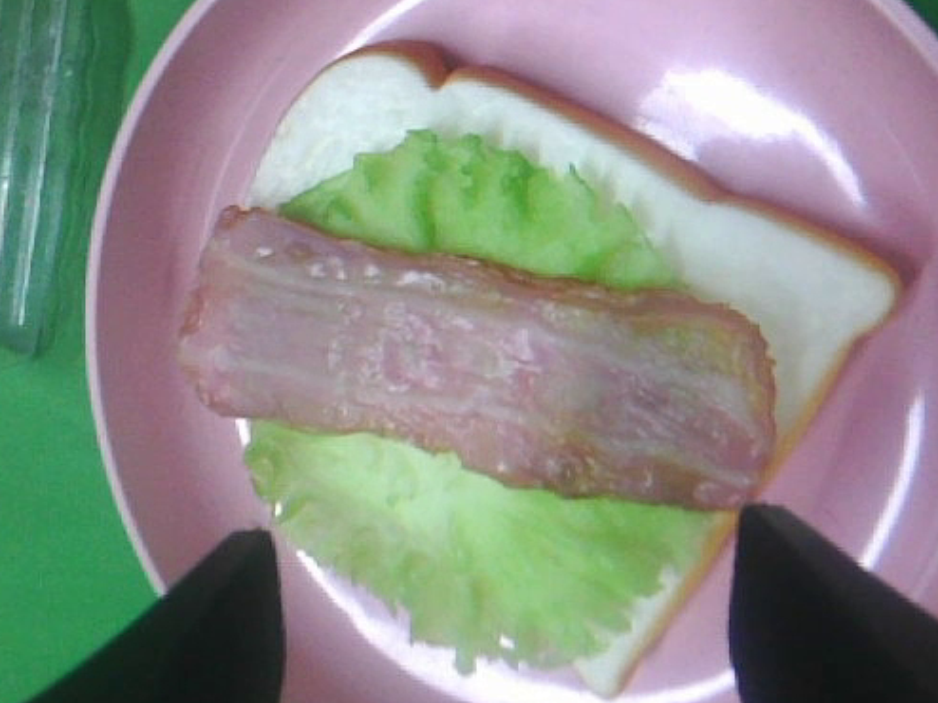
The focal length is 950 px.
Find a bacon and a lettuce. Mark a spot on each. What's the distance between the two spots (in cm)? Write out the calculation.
Bacon: pixel (574, 388), depth ≈ 18.6 cm
Lettuce: pixel (515, 574), depth ≈ 20.3 cm
Gap across the image ≈ 4.2 cm
Depth gap = 20.3 − 18.6 = 1.7 cm
Total distance = √(gap across the image² + depth gap²) = √(4.2² + 1.7²) = 4.5 cm
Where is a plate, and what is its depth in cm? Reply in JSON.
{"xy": [739, 40], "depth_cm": 18.5}
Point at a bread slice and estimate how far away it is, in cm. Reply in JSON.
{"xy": [815, 293], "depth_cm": 17.3}
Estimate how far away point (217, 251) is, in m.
0.217
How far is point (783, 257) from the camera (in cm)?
17.4
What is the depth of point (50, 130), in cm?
26.6
